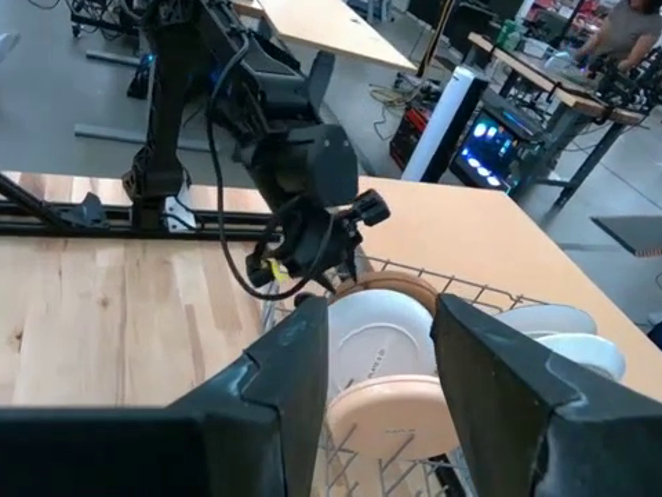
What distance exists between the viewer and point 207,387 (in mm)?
65

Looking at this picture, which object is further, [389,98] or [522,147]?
[389,98]

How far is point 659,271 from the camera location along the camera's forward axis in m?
3.101

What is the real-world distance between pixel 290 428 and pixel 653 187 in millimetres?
5552

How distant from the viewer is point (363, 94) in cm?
404.2

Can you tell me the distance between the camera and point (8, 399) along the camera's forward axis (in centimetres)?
55.6

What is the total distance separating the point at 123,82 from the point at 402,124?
1862 millimetres

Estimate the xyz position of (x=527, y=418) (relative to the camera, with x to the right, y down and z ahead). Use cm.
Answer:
(2.8, 2.5, 6.4)

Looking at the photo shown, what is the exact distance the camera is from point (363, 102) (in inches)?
151.86

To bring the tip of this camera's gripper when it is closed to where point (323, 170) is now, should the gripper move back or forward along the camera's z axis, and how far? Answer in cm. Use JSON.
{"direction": "forward", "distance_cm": 30.4}

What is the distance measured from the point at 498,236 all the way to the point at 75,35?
3.268 meters

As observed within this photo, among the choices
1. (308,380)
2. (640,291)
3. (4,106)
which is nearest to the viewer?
(308,380)

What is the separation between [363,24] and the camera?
8.466ft

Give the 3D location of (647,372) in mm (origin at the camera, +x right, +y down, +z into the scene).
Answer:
(730, 284, 1013)

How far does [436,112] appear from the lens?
2096 millimetres

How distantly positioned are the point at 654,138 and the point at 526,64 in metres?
3.740

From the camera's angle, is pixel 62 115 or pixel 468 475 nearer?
pixel 468 475

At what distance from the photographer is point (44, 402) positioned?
565 millimetres

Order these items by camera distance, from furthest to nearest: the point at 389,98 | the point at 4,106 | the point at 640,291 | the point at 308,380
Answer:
1. the point at 389,98
2. the point at 640,291
3. the point at 4,106
4. the point at 308,380

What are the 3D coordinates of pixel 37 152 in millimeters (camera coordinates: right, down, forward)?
(-1361, -446, 2073)

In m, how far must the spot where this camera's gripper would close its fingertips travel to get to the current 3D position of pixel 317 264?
0.350

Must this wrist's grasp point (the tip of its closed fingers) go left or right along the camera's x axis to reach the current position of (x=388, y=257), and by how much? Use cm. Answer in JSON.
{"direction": "right", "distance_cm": 11.9}

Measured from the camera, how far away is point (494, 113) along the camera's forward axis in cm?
300.6

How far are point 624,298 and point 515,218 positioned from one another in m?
1.784

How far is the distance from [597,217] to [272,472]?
4018mm

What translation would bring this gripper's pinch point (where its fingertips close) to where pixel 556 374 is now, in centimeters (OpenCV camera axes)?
(2.3, 0.2, -4.1)

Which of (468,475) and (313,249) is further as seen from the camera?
(468,475)
